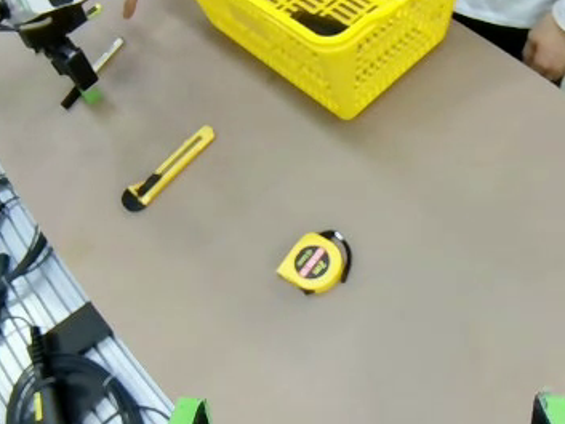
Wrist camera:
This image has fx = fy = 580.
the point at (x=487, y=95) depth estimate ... 68.2 cm
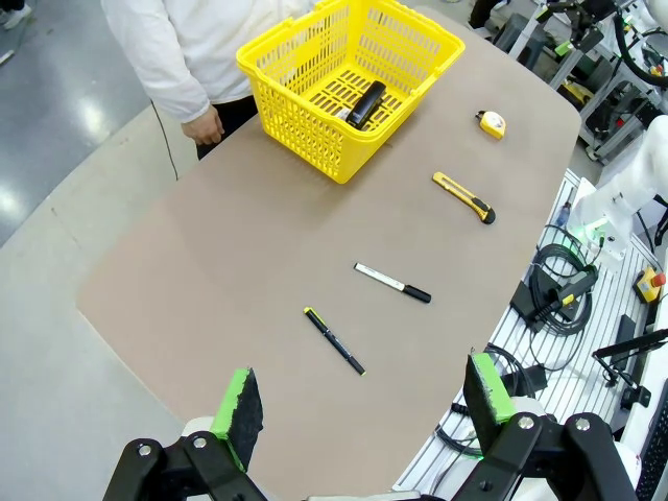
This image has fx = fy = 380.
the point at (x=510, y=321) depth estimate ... 77.3 cm
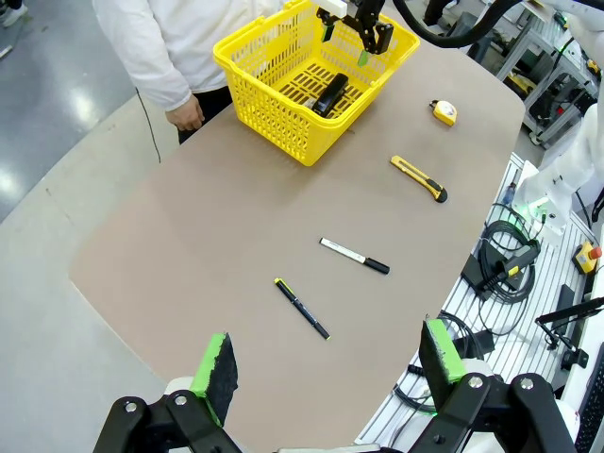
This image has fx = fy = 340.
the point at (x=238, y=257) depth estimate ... 57.9 cm
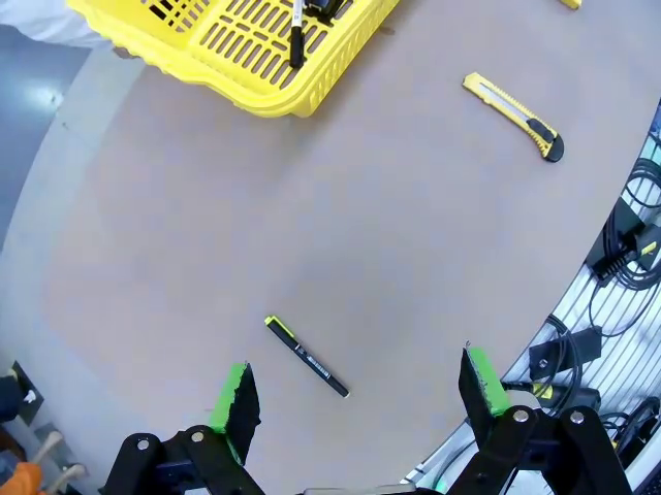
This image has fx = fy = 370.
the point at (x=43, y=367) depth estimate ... 147.7 cm
